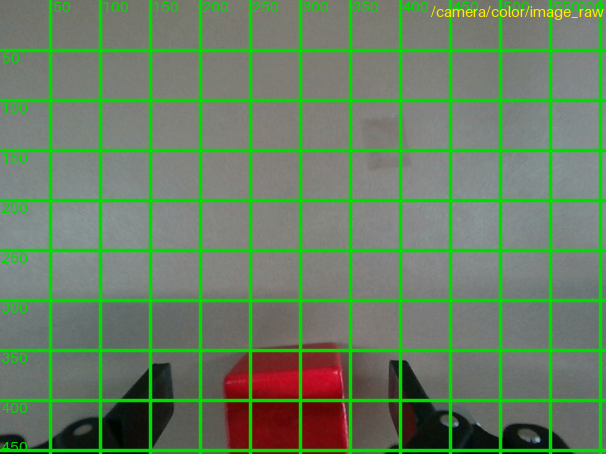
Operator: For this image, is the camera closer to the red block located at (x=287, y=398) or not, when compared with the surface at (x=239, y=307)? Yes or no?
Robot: yes
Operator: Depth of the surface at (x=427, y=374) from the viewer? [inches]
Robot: 7.5 inches
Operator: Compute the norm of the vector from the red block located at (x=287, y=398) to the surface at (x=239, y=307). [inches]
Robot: 2.5 inches
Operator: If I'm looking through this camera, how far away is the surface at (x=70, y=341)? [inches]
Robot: 7.9 inches
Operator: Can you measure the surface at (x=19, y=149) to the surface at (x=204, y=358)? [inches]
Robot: 6.4 inches
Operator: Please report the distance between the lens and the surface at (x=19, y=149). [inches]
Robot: 8.3 inches
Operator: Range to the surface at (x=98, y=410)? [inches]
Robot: 7.7 inches
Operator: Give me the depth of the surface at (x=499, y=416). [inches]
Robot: 7.4 inches
